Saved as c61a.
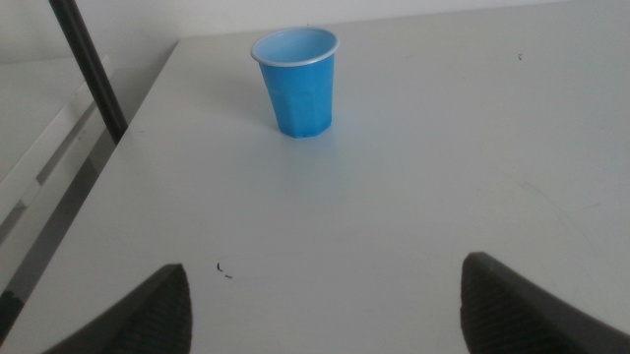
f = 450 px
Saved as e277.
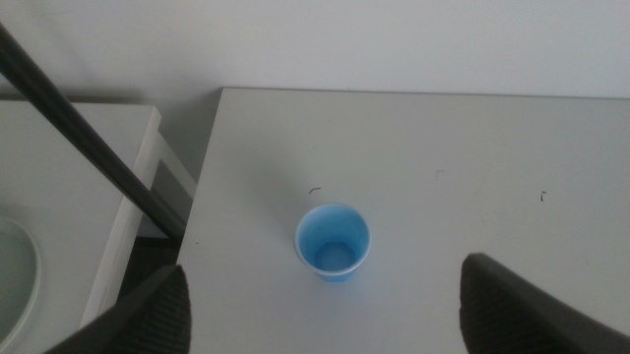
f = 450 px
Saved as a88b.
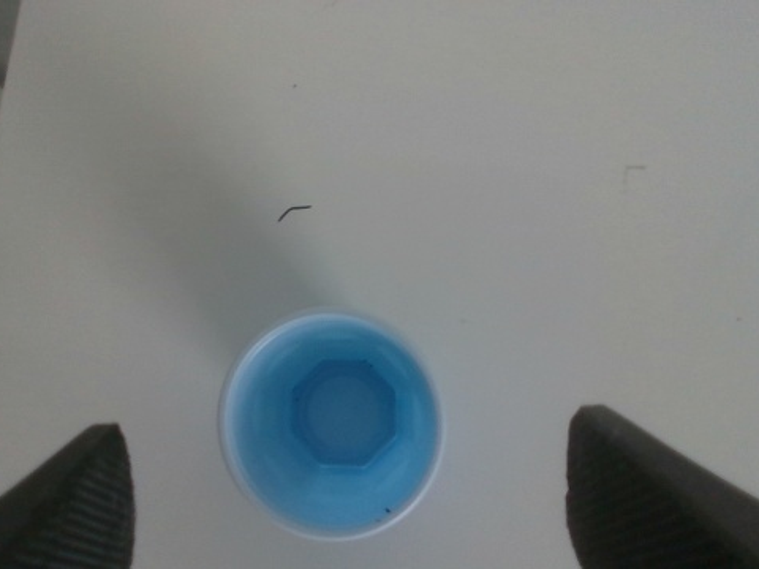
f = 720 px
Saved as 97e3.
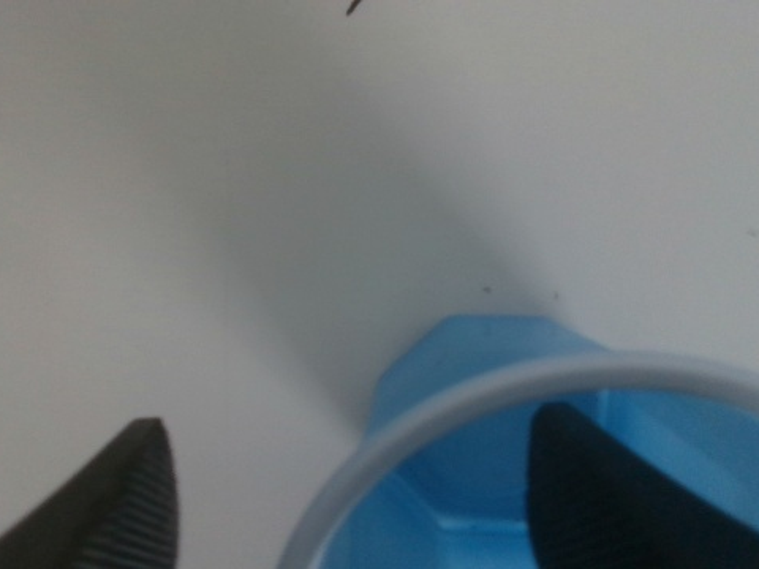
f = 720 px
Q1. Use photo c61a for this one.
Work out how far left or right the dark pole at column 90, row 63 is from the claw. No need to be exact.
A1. It comes to 21 cm left.

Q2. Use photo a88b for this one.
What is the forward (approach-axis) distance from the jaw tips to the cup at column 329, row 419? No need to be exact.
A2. 17 cm in the pointing direction.

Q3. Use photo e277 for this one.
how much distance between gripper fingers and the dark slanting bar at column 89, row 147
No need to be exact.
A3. The fingertips are 31 cm from the dark slanting bar at column 89, row 147.

